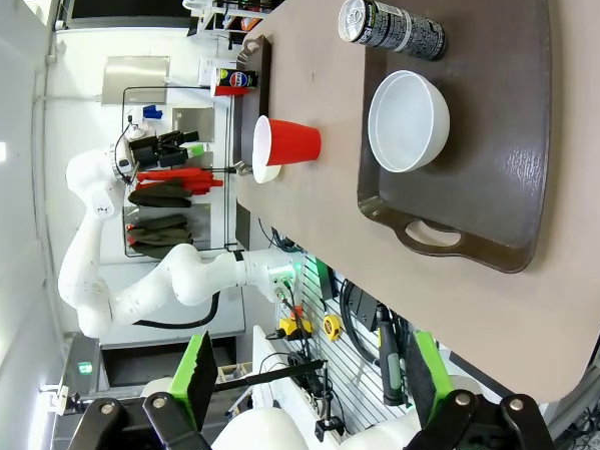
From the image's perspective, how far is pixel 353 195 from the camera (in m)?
0.579

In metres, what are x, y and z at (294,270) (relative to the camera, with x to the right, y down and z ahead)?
(-0.016, 0.142, 1.141)

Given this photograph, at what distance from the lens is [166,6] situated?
342.0cm

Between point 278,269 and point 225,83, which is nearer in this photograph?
point 225,83

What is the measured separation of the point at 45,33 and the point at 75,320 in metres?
3.530

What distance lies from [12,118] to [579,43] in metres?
3.860

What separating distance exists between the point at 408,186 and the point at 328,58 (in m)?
0.322

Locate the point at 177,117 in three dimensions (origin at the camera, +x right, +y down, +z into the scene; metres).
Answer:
(-1.396, -1.235, 3.885)

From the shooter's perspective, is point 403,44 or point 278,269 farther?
point 278,269

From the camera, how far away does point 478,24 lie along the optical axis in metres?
0.313

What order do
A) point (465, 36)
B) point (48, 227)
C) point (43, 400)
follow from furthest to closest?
point (48, 227) → point (43, 400) → point (465, 36)

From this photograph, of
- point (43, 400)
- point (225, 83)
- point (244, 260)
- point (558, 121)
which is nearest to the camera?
point (558, 121)

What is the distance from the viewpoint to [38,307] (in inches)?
129.59

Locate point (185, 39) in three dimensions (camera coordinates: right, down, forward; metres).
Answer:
(-1.298, -2.122, 3.638)

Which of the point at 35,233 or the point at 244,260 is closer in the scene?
the point at 244,260

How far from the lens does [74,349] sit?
399.4 cm

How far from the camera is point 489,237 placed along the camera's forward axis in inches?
13.30

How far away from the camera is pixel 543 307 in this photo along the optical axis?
278 millimetres

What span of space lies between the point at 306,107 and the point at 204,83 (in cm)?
361.3

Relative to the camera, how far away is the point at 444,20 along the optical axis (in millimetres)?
356

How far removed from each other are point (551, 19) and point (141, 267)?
15.073 feet

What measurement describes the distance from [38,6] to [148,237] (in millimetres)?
3043

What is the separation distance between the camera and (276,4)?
2666 millimetres
